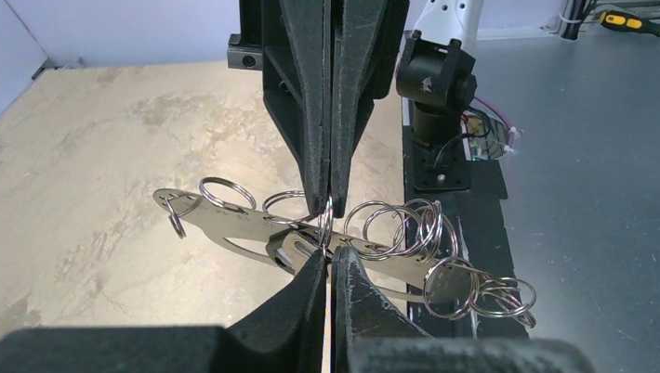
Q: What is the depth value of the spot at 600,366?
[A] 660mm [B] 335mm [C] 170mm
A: [B]
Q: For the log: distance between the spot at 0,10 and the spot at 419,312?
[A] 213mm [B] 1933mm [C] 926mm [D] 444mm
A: [C]
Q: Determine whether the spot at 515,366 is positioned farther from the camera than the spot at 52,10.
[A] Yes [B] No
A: [B]
